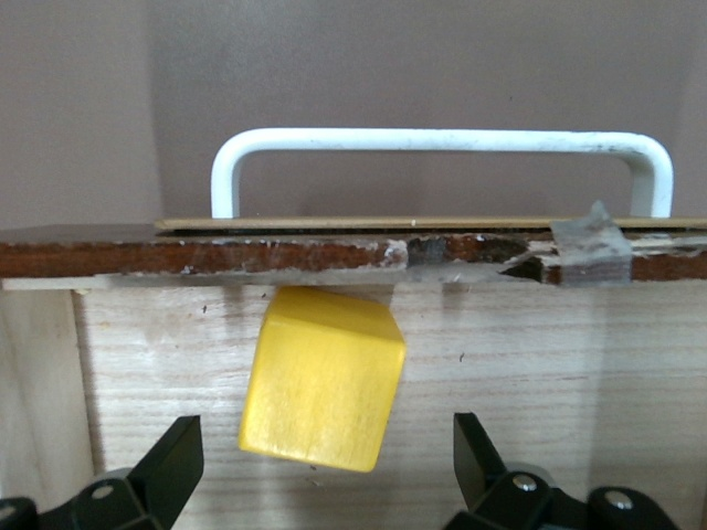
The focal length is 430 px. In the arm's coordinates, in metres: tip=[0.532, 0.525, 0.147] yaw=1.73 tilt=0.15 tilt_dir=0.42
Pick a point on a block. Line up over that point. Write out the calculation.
Block: pixel (323, 377)
Going straight down, the gripper lands at: (328, 422)
Gap right in the image ≈ 0.000 m
Gap up in the image ≈ 0.028 m
Image right, in the arm's axes = (cos(yaw), sin(yaw)) = (cos(1.73), sin(1.73)) = (-0.159, 0.987)
Image up, in the arm's axes = (-sin(yaw), cos(yaw)) = (-0.987, -0.159)
Move = gap right × image right + gap up × image up = 0.000 × (-0.159, 0.987) + 0.028 × (-0.987, -0.159) = (-0.028, -0.004) m
New position = tip + move = (0.532, 0.525) + (-0.028, -0.004) = (0.504, 0.521) m
Length of the move = √((-0.028)² + (-0.004)²) = 0.028 m
Lined up before the move (within 0.02 m)? 0.028 ≥ 0.02, so no
